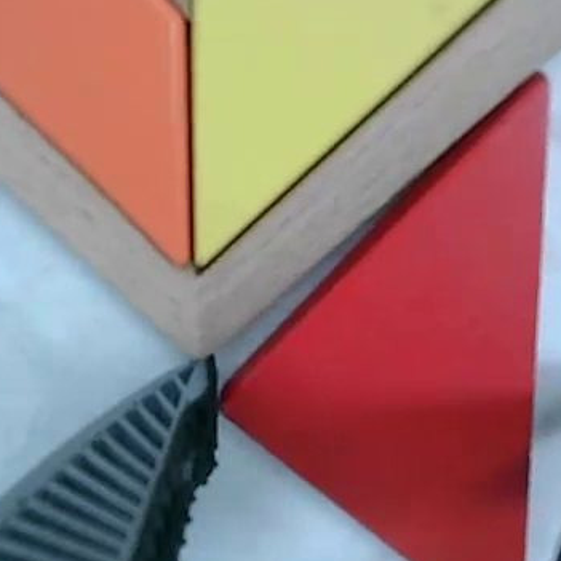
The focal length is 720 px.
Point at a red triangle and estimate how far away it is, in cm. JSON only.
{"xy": [449, 298], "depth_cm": 11.1}
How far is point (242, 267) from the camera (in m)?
0.111
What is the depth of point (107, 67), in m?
0.102
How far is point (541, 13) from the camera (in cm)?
9.7
